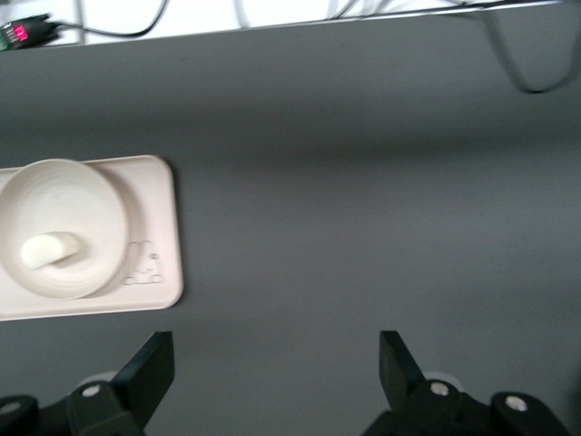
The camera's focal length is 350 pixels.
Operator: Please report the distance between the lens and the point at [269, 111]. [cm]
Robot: 50.5 cm
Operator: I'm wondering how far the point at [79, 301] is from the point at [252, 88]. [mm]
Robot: 406 mm
